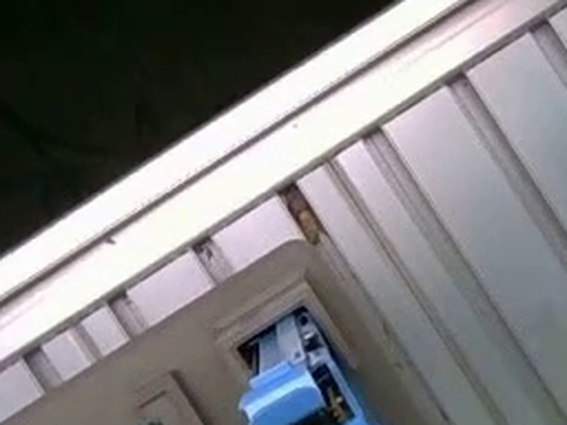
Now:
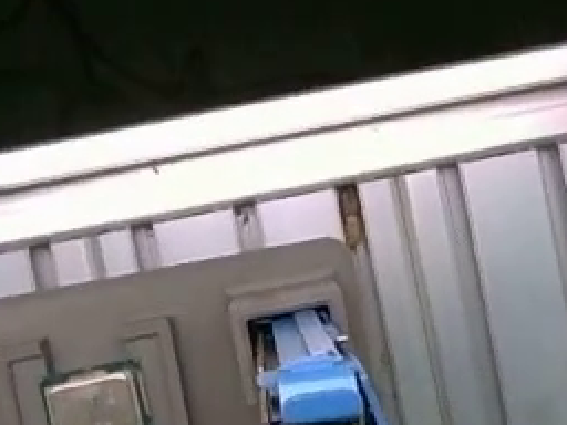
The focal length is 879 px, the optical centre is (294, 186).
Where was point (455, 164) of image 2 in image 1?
[378, 129]
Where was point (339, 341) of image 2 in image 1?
[308, 338]
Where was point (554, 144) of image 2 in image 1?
[462, 74]
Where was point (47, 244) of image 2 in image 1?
[38, 348]
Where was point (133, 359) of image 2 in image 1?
[154, 421]
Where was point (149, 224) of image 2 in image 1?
[123, 293]
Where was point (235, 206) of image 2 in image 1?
[194, 247]
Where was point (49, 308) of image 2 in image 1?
[62, 405]
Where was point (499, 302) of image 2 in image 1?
[469, 237]
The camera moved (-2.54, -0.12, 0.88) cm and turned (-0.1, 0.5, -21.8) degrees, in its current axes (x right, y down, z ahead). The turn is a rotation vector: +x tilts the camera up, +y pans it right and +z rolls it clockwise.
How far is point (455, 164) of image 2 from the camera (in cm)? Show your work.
Match in image 1: (378, 129)
Lens distortion: small
With the camera's turn undone = (378, 129) rotated by (0.1, -0.5, 21.8) degrees = (386, 161)
Disparity in x = 386 - 455 = -69 px
Pixels from centre = 386 - 294 = 92 px
Depth = (focal length × move right - pixels from centre × move ahead) / disparity = (879 × (-2.54) - 92 × 0.88) / (-69) = (-2232.66 - 80.96) / (-69) = -2313.62 / (-69) = 33.5 cm
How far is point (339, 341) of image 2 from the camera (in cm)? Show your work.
Match in image 1: (308, 338)
Lens distortion: small
With the camera's turn undone = (308, 338) rotated by (0.1, -0.5, 21.8) degrees = (243, 329)
Disparity in x = 243 - 339 = -96 px
Pixels from centre = 243 - 294 = -51 px
Depth = (focal length × move right - pixels from centre × move ahead) / disparity = (879 × (-2.54) - (-51) × 0.88) / (-96) = (-2232.66 - (-44.88)) / (-96) = -2187.78 / (-96) = 22.8 cm
